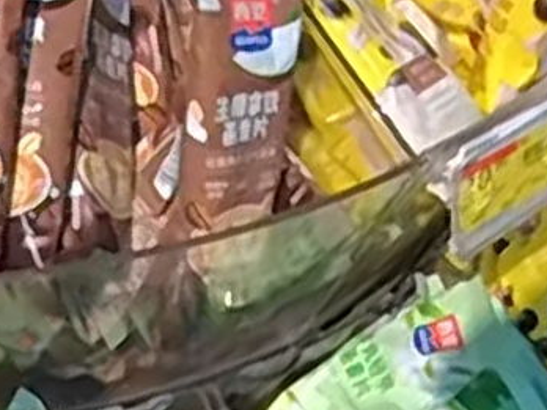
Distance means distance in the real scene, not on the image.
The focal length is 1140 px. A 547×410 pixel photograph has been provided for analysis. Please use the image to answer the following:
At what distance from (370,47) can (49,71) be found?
14.0 centimetres

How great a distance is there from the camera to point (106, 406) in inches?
21.28

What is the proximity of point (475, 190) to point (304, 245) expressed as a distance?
129 millimetres

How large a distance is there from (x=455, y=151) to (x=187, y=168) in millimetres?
106

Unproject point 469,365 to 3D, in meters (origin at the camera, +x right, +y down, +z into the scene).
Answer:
(0.089, 0.073, 0.522)

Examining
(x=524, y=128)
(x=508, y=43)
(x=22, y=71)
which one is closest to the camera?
(x=22, y=71)

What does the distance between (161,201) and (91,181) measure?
0.044 metres

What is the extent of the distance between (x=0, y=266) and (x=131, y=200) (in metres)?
0.074

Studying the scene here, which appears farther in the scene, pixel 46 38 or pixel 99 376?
pixel 99 376

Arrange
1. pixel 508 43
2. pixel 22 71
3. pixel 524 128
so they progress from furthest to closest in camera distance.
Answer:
pixel 508 43 > pixel 524 128 > pixel 22 71

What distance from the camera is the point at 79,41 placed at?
1.427ft

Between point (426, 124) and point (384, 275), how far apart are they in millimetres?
162

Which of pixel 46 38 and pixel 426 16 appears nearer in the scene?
pixel 46 38

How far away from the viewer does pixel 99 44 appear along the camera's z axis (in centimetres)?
46.4

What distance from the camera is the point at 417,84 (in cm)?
49.6

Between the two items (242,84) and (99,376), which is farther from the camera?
(99,376)

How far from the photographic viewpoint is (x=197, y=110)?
1.463 feet

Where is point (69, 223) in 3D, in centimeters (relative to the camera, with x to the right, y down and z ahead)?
(-7.8, 0.7, 43.3)

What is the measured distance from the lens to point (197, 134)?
448mm

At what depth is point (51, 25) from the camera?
43.1cm

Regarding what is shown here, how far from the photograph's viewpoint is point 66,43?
432 millimetres

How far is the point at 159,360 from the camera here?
533 mm

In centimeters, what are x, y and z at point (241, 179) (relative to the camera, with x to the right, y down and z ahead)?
(-1.3, -1.0, 46.1)
